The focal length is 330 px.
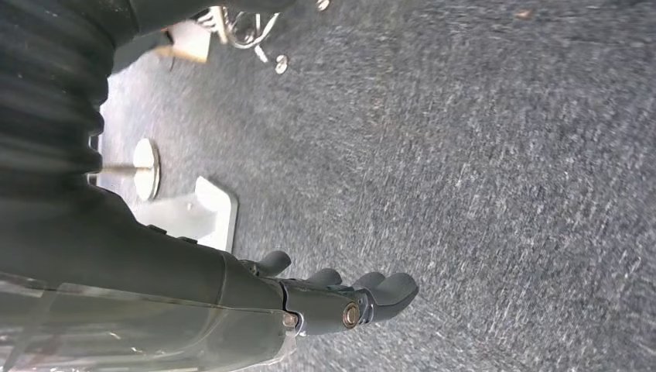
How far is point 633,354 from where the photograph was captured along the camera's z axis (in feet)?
1.63

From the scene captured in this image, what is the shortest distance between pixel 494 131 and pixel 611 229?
0.24 m

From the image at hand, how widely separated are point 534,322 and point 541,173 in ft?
0.87

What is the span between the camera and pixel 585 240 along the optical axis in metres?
0.53

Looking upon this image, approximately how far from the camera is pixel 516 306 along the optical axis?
0.61 meters

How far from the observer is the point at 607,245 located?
0.51 metres

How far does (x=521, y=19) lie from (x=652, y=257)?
0.43 meters

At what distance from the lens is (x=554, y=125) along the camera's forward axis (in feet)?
1.83

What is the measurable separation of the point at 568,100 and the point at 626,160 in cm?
12.4

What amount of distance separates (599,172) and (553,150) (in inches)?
2.87

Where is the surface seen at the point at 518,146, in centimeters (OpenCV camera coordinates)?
(34.7, -7.8, 59.9)

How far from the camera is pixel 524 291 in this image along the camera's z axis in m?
0.60

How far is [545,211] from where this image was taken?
22.51 inches

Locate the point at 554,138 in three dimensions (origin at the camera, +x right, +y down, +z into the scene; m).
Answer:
(0.385, -0.088, 0.559)

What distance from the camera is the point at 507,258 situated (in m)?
0.62

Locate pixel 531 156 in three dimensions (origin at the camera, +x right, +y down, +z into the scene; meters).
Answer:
(0.361, -0.059, 0.585)

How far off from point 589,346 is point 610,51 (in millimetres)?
465

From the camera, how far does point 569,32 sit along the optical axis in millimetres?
538
